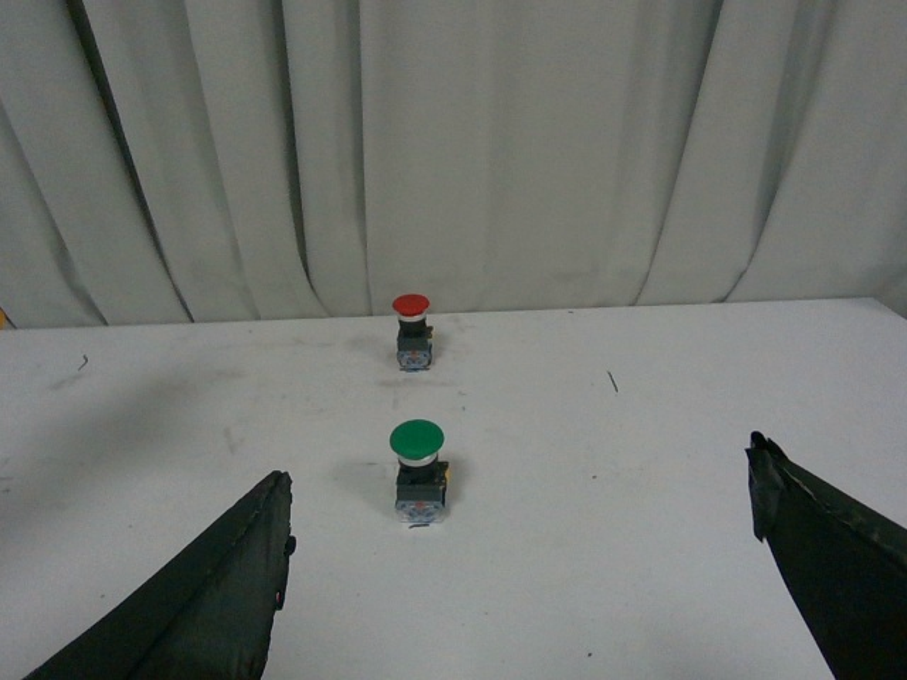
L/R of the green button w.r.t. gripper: left
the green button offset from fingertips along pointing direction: 23 centimeters
